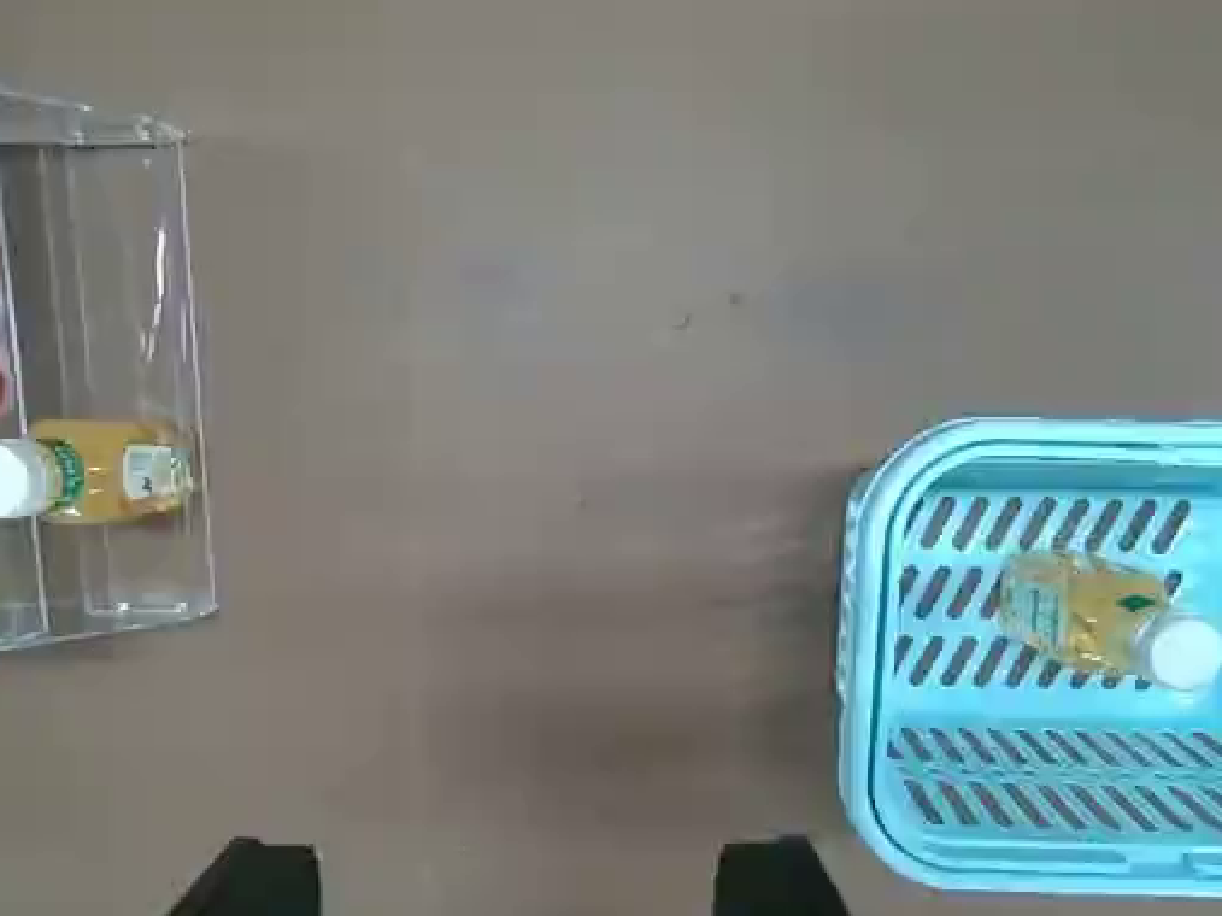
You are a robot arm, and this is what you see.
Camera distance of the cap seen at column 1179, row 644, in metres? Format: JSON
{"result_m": 0.461}
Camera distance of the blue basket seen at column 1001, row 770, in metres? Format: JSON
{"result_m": 0.557}
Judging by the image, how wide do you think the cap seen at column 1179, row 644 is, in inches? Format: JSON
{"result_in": 1.7}
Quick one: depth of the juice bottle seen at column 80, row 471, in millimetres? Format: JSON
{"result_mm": 506}
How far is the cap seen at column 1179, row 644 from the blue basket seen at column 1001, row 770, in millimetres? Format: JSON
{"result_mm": 135}
